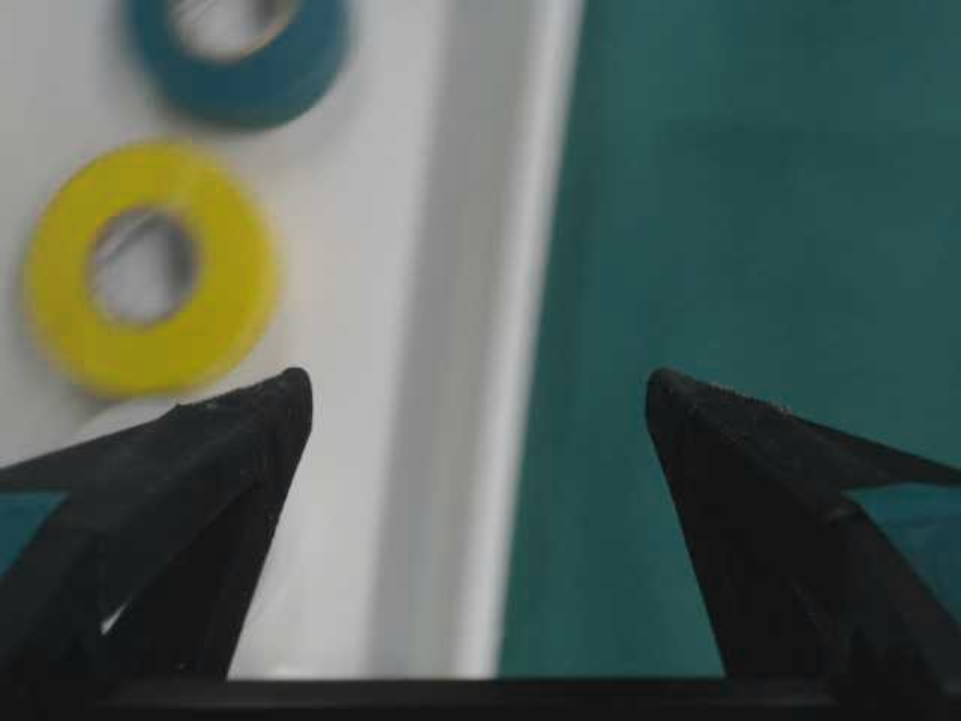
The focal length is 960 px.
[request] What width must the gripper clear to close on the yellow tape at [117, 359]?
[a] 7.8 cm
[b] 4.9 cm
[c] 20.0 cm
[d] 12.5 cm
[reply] a
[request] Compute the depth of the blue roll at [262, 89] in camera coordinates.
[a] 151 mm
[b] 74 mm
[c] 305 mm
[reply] c
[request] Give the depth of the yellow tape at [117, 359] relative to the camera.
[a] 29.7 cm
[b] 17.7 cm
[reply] a
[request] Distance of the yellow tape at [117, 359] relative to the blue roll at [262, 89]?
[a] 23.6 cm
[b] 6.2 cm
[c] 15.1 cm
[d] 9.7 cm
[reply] d
